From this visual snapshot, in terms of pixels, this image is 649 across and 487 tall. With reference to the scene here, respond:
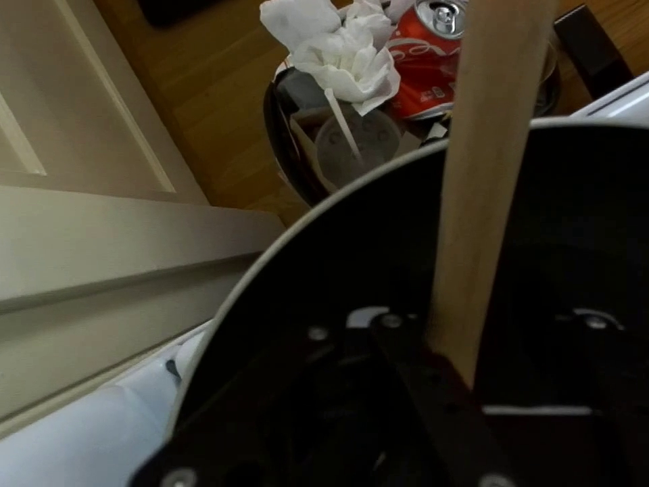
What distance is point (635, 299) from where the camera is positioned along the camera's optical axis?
17.3cm

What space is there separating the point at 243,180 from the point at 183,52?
326 mm

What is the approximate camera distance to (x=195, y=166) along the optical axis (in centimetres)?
118.7

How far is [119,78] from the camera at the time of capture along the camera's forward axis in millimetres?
1103

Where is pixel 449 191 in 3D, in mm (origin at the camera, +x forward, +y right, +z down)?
(135, 35, -15)

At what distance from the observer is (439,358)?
0.101 metres

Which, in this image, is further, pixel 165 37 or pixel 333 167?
pixel 165 37

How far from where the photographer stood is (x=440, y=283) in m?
0.143

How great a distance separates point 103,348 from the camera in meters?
0.417

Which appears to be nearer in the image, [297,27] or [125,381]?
[125,381]

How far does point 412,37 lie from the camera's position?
16.50 inches

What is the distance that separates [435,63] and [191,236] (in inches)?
14.50

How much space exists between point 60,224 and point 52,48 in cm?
64.6

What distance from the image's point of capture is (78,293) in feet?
1.355

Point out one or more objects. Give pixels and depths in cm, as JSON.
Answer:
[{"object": "red can", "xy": [424, 61], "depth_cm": 43.1}]

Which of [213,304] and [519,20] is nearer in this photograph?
[519,20]

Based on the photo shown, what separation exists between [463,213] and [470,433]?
0.070 meters

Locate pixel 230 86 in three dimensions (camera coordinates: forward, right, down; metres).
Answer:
(1.165, -0.212, -0.359)
